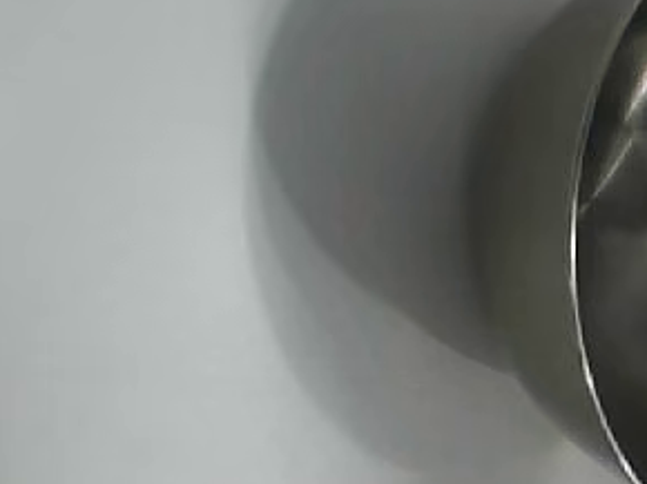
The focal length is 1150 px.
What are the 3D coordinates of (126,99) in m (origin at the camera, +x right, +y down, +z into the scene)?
(-0.062, -0.045, 0.367)

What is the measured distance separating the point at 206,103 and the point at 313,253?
6.9 cm

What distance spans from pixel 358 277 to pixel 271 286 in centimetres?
3.8

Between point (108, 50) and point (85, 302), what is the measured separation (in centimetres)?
7.9

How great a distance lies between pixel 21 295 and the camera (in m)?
0.354

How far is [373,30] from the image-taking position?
1.389ft

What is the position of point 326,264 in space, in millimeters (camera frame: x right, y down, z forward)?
(1, 8, 419)

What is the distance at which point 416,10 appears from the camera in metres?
0.435

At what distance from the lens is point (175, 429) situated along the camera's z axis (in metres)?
0.389

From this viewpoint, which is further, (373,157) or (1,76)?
(373,157)

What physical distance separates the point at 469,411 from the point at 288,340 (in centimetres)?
9.5

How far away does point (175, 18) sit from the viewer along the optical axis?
37.5cm

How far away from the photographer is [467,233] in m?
0.457

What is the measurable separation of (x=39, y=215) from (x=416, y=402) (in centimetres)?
16.9

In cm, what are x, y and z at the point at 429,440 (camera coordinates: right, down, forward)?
(4.1, 7.6, 45.5)

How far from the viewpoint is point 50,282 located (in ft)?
1.177

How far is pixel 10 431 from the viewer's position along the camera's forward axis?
0.356m

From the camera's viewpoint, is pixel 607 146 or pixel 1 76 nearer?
pixel 1 76

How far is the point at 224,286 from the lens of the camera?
39.5cm

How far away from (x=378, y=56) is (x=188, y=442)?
0.501 feet
